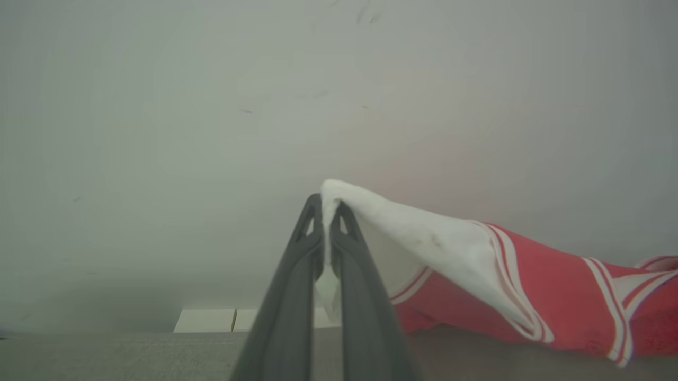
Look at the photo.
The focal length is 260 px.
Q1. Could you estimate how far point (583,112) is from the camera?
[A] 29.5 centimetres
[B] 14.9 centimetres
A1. A

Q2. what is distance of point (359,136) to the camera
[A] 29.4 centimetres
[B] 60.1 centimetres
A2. A

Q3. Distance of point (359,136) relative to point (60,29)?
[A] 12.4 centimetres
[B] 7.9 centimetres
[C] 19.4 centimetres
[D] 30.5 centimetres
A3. D

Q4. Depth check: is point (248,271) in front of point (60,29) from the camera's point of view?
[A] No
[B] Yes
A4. A

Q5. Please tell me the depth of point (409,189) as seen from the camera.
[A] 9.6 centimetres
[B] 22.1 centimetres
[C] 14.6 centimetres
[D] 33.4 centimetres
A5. D

